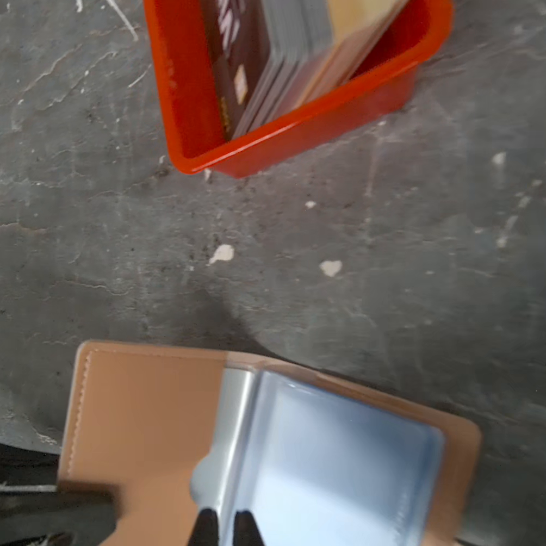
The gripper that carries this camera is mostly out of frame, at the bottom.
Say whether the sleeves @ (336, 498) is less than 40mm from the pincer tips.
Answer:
nope
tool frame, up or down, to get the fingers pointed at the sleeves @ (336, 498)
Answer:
down
